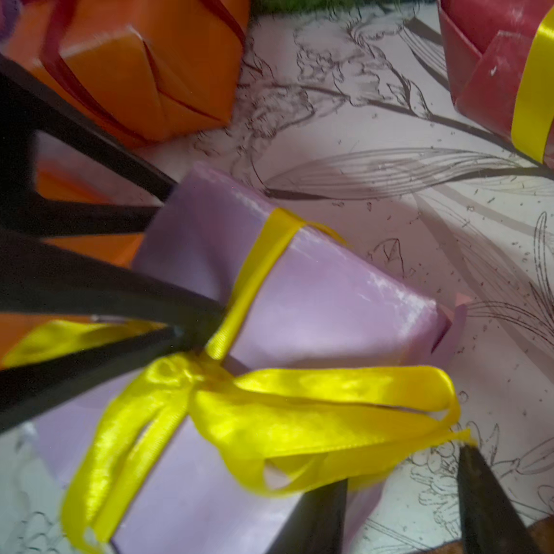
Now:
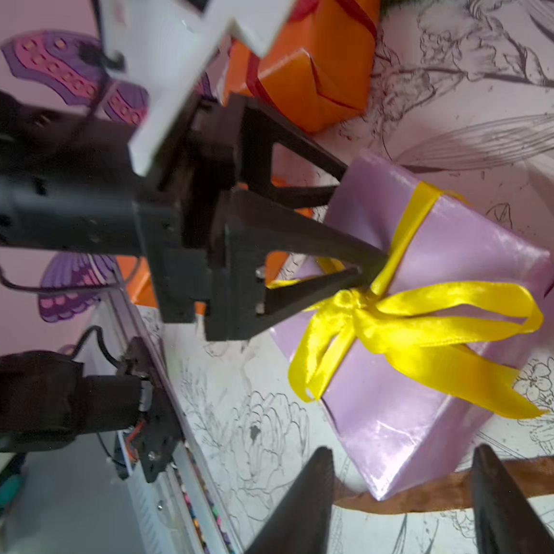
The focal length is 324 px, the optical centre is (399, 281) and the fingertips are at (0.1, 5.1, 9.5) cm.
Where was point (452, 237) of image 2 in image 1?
[317, 282]
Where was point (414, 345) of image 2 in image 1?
[291, 450]
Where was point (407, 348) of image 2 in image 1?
[280, 453]
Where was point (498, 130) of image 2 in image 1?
[384, 159]
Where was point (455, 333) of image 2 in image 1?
[352, 432]
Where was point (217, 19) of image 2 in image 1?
out of view
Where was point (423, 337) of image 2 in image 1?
[306, 437]
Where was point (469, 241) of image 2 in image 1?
[338, 288]
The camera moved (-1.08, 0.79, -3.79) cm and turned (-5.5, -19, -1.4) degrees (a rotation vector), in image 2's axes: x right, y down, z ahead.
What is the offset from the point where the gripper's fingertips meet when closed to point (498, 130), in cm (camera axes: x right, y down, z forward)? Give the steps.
In image 1: (384, 159)
Lens distortion: small, but non-square pixels can throw off triangulation
Depth ≈ 24.3 cm
Right of the camera ≈ 7.4 cm
Down from the camera ≈ -10.6 cm
Offset = (right, down, depth) - fingertips = (7.4, -10.6, 24.3) - (0.1, 5.1, 9.5) = (7.3, -15.7, 14.8) cm
Would the fingertips close on that exact spot? no
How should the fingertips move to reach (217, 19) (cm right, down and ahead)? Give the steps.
In image 1: out of view, so can't triangulate
Depth ≈ 10.8 cm
Right of the camera ≈ -6.1 cm
Down from the camera ≈ -8.2 cm
Offset = (right, down, depth) - fingertips = (-6.1, -8.2, 10.8) - (0.1, 5.1, 9.5) = (-6.2, -13.3, 1.3) cm
Would the fingertips close on that exact spot? no
